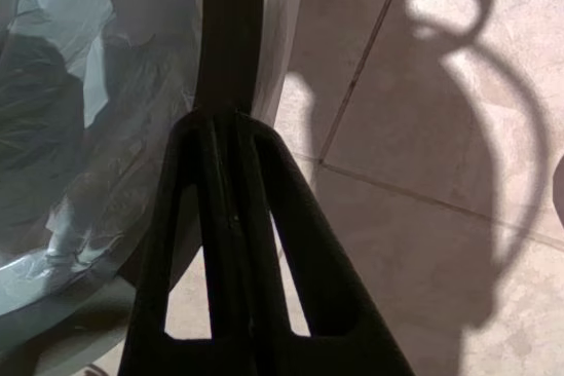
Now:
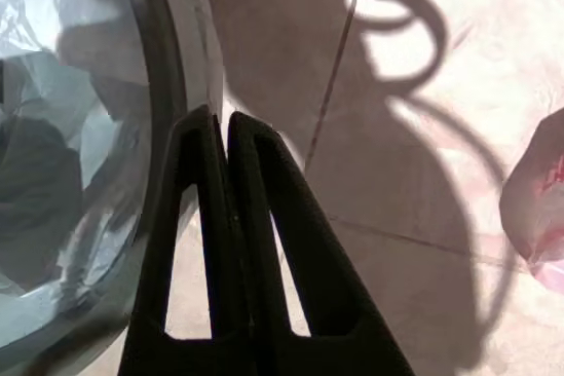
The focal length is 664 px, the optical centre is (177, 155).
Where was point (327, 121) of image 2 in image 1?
[369, 63]
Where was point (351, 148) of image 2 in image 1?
[394, 97]
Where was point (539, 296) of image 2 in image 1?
out of view
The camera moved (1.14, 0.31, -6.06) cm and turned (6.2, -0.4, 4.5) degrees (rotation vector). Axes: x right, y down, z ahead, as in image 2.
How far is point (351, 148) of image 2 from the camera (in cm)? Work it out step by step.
In image 1: (394, 97)
Lens distortion: small
Corrected for the turn = (394, 97) rotated by (-6.2, 0.4, -4.5) degrees = (396, 152)
Parallax in x = 396 - 351 = 45 px
Pixels from centre = 396 - 177 = 219 px
Depth = (focal length * move right - pixels from centre * move ahead) / parallax = (664 * 1.14 - 219 * (-6.06)) / 45 = (756.96 - (-1327.14)) / 45 = 2084.1 / 45 = 46.3 cm
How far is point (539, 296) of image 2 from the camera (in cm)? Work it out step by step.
In image 1: out of view, so can't triangulate
Estimated depth ~ 48.4 cm
